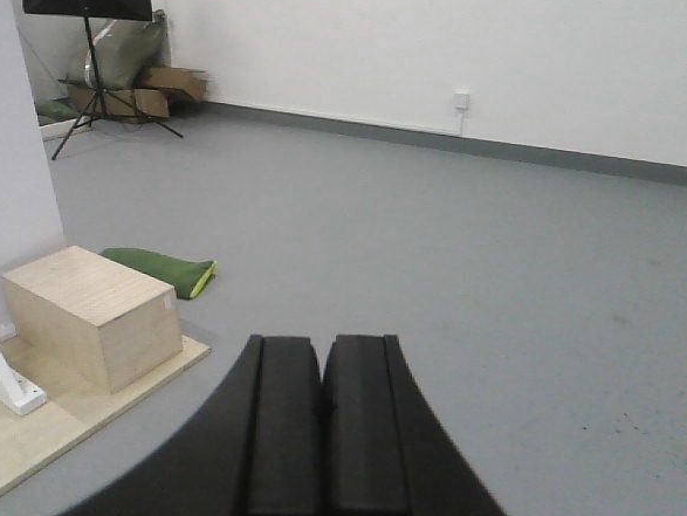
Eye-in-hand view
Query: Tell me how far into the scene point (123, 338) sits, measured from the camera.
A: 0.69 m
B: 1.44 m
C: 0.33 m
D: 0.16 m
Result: B: 1.44 m
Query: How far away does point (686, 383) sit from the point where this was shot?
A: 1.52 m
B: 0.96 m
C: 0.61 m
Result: A: 1.52 m
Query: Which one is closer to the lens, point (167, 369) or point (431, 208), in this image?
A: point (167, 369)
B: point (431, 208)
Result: A: point (167, 369)
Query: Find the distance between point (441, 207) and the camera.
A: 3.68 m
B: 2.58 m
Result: B: 2.58 m
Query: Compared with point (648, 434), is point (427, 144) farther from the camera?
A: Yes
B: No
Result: A: Yes
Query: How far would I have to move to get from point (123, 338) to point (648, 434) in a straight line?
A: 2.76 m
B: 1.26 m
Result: B: 1.26 m
